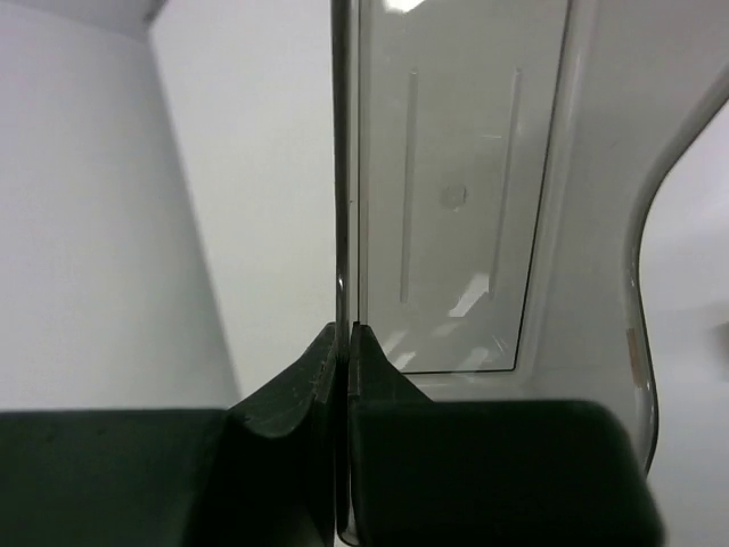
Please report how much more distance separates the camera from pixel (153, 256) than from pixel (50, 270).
0.095 metres
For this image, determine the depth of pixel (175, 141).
0.609 metres
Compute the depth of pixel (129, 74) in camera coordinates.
0.693 metres
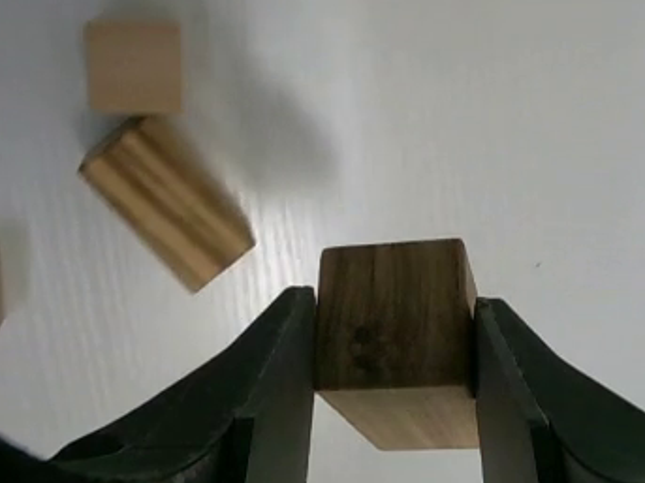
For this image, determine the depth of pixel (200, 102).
0.280 metres
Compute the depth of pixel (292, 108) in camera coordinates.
0.287 metres
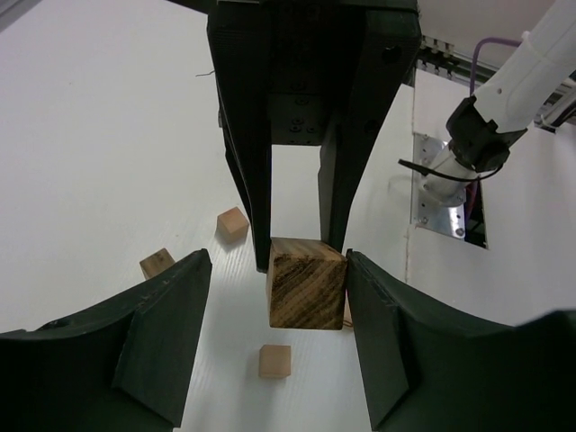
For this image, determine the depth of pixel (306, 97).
0.175 metres
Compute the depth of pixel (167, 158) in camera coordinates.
0.497 metres
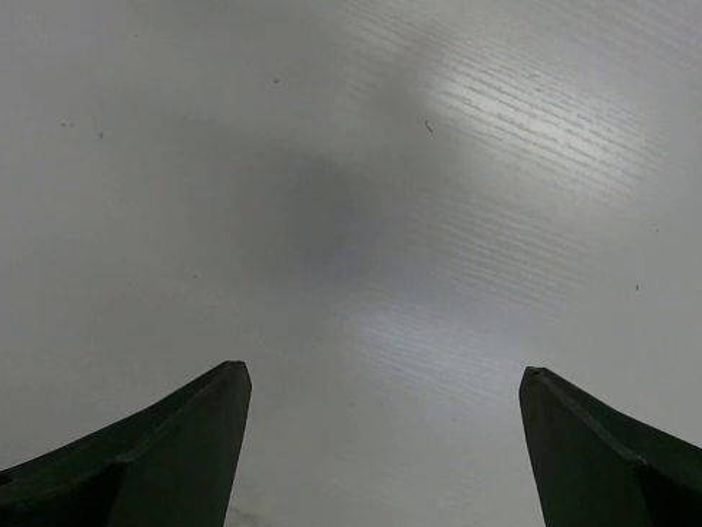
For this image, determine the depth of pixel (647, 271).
0.286 metres
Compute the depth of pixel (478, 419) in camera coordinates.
0.321 metres
